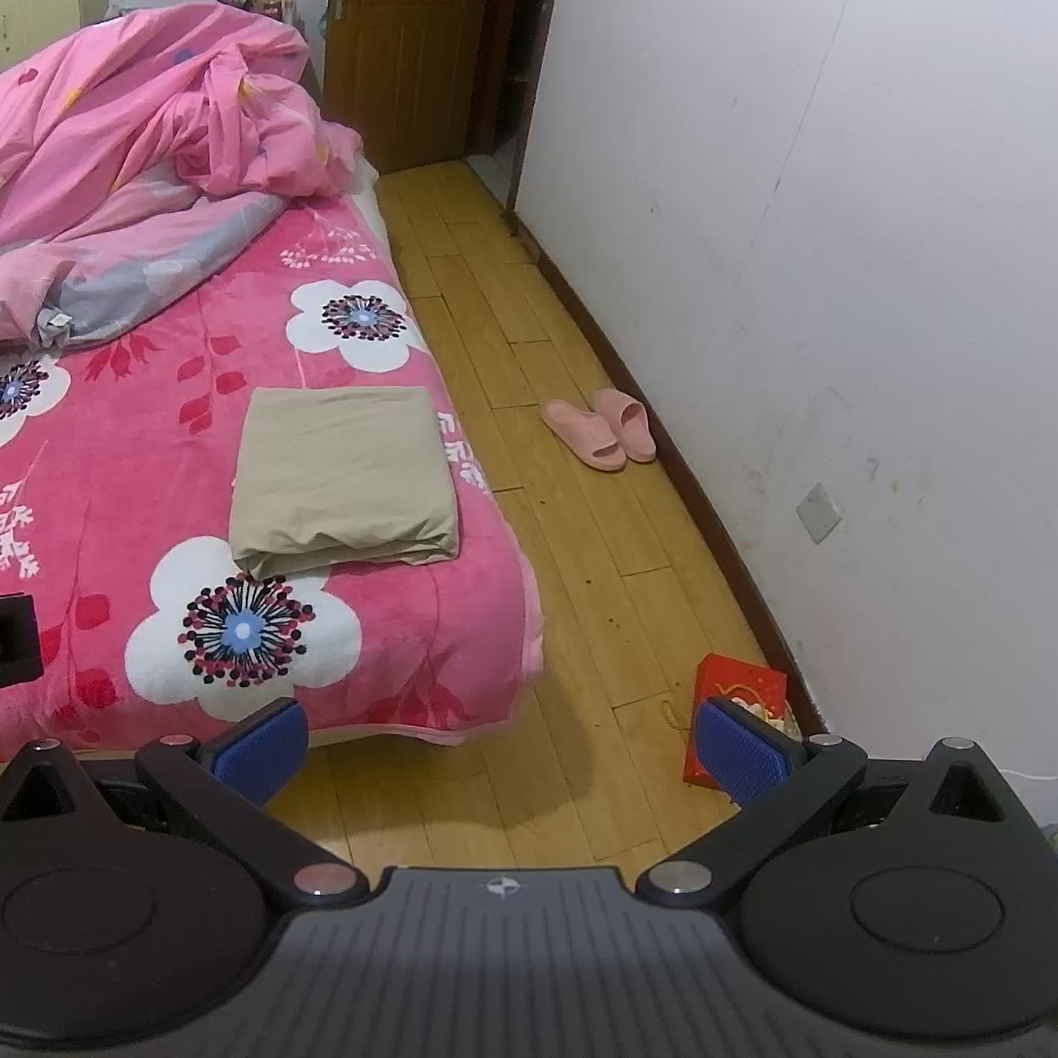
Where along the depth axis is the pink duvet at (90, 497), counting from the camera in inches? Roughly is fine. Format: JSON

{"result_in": 24}

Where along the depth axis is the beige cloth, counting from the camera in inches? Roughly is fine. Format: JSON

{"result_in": 24}

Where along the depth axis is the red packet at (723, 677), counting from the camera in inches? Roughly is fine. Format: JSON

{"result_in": 43}

